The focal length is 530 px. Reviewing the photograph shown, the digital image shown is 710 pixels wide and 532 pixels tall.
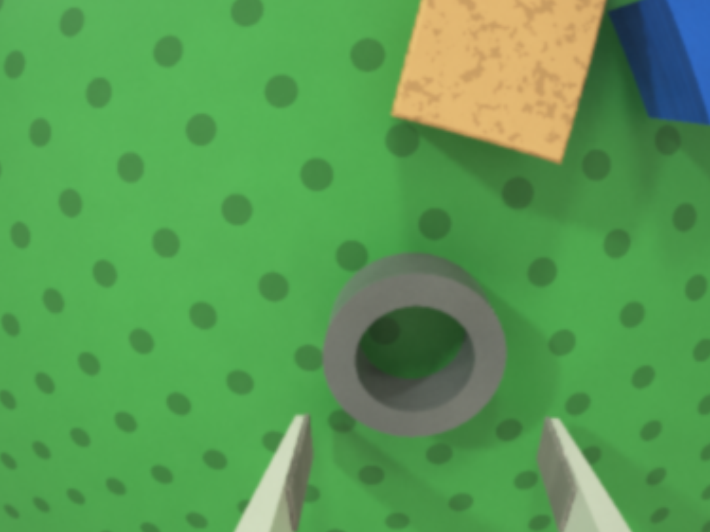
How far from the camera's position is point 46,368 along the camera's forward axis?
16.7cm

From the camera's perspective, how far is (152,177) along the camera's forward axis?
5.69 inches

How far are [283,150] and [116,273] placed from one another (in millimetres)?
66

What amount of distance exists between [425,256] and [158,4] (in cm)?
10.5

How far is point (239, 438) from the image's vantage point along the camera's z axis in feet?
0.558

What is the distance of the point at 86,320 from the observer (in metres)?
0.160

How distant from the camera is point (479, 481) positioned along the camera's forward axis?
6.74 inches

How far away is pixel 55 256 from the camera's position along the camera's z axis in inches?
6.04

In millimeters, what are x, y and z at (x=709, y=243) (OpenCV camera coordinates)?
(112, -9, 141)

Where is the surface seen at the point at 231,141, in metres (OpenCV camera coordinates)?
(-0.034, -0.035, 0.140)

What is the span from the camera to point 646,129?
5.21 inches

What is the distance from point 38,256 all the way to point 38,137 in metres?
0.039

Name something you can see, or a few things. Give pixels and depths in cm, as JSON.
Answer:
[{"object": "block", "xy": [707, 48], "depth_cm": 9.4}]

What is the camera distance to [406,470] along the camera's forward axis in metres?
0.171

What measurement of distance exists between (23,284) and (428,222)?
137 millimetres
